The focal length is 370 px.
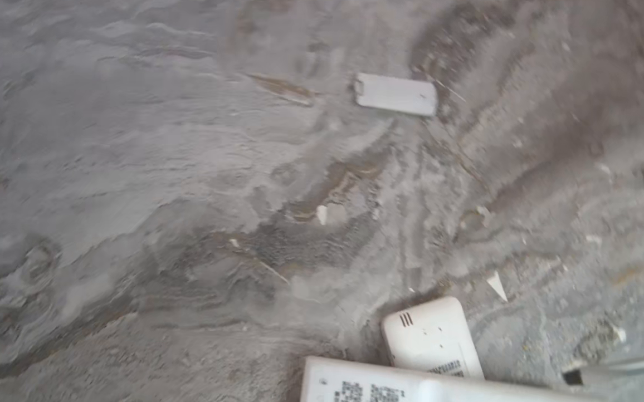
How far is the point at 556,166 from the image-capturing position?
27.9cm

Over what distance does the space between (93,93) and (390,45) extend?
0.717ft

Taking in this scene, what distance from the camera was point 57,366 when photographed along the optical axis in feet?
0.762

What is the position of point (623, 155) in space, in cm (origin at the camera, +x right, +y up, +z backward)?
(23.5, 3.3, -28.3)

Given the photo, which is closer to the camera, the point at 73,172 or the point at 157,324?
the point at 157,324

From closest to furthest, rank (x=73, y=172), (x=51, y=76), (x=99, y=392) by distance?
(x=99, y=392) → (x=73, y=172) → (x=51, y=76)

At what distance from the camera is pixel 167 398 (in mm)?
227

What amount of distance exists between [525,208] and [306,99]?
178 mm

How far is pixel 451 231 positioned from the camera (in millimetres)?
261

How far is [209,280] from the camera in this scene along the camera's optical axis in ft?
0.817

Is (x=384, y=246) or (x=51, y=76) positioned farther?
(x=51, y=76)

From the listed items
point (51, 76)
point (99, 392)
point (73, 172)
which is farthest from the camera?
point (51, 76)

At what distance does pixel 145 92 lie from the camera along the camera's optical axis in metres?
0.290

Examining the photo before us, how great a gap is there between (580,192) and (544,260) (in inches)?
2.36

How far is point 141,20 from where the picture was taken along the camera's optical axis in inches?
12.12

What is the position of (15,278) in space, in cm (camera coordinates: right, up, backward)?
(-19.4, -4.8, -24.9)

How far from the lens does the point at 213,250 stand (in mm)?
255

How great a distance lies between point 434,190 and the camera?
0.271m

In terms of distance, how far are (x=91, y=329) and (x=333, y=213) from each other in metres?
0.169

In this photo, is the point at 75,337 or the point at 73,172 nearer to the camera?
the point at 75,337

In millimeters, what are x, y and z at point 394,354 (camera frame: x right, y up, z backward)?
(46, -90, -222)

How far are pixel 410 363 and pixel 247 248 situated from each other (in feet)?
0.421

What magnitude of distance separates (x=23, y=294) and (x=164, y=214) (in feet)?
0.317
